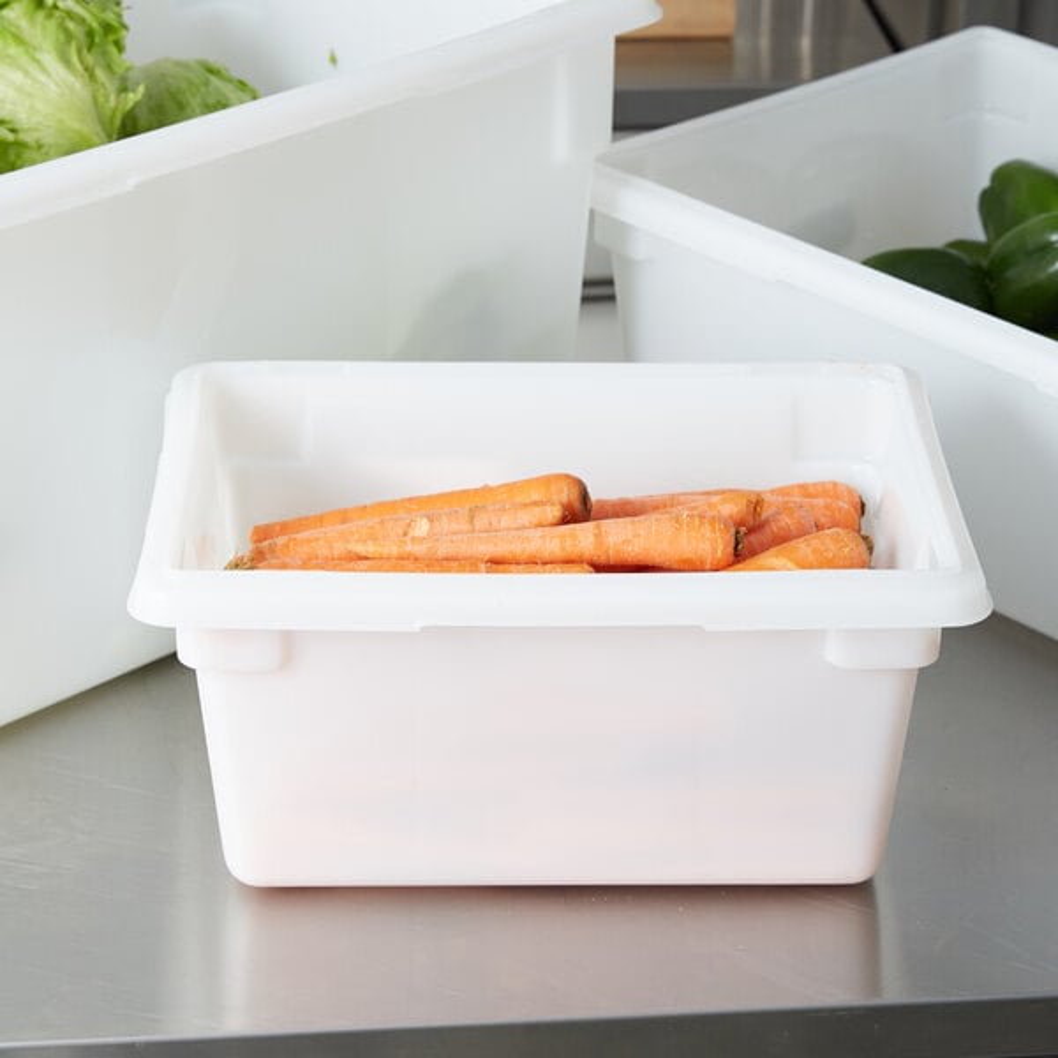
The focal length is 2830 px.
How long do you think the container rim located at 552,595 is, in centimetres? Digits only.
43.5
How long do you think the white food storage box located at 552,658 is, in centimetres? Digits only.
46.7
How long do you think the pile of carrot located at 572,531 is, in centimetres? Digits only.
36.7
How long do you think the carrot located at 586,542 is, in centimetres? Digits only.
21.5
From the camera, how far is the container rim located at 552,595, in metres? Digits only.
1.499
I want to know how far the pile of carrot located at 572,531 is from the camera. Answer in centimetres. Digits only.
163.0
